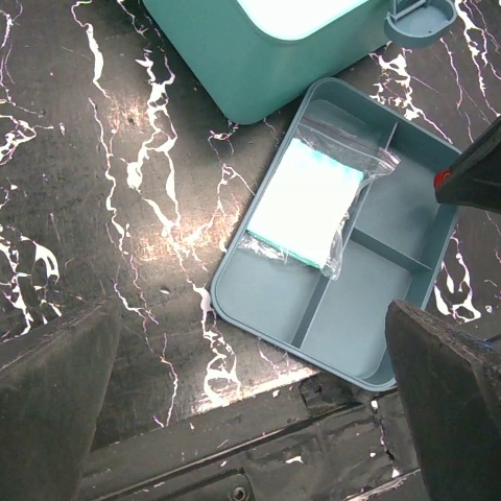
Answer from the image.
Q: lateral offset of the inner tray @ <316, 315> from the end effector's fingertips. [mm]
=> 49 to the right
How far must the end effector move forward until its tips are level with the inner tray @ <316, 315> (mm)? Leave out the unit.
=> 109
